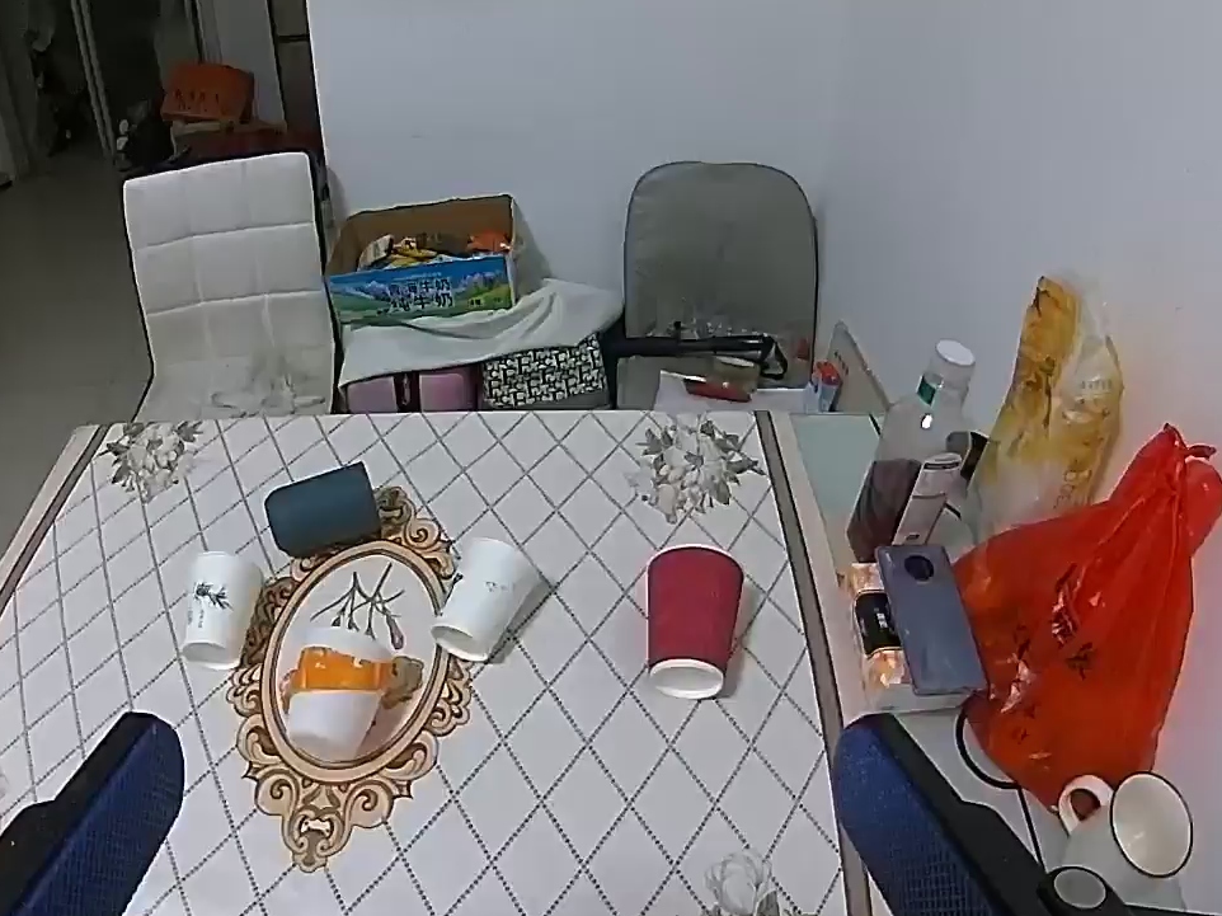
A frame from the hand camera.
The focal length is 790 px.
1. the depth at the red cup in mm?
628
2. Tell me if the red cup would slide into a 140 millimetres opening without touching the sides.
Yes.
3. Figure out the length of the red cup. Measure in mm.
130
